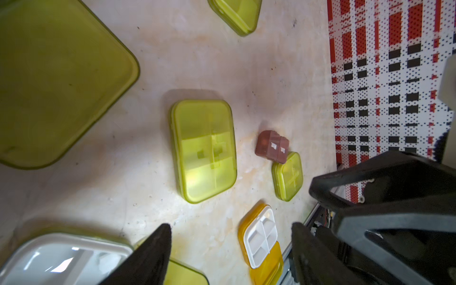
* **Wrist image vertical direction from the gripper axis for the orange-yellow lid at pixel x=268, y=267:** down
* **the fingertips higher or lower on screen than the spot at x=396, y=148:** lower
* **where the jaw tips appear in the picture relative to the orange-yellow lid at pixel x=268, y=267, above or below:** above
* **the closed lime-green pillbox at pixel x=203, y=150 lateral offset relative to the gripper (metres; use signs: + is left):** 0.025
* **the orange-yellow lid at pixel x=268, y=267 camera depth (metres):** 0.277
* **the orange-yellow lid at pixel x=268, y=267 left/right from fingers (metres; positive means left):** -0.067
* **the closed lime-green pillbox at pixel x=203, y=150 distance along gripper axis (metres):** 0.076
